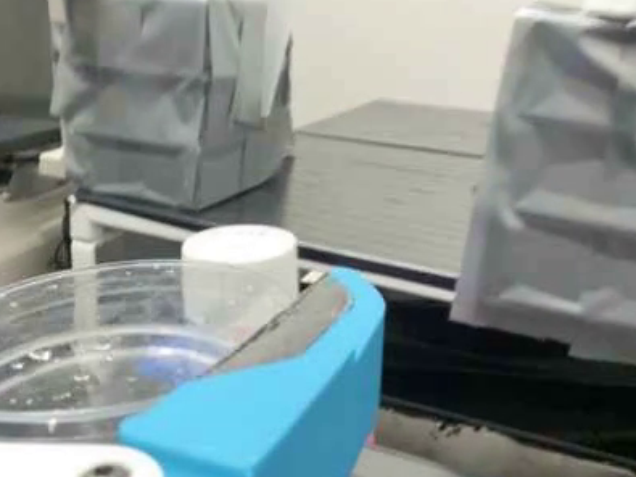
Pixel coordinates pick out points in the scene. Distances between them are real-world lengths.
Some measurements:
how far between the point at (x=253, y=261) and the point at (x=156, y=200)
~183 mm.

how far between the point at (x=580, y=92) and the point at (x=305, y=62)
~755 mm.

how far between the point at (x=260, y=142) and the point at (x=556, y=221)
~225 mm.

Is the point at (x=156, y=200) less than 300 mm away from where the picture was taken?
No.

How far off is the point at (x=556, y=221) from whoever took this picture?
~267 mm.

